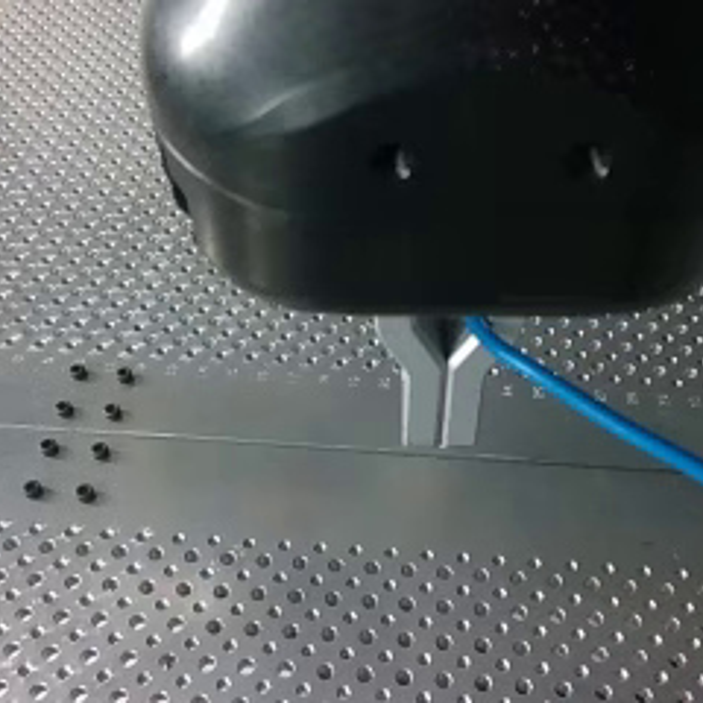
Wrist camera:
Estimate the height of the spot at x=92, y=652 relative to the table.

Relative to the table, the height of the spot at x=92, y=652 is 0.0 inches.

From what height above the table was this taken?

The camera is 17.3 inches above the table.

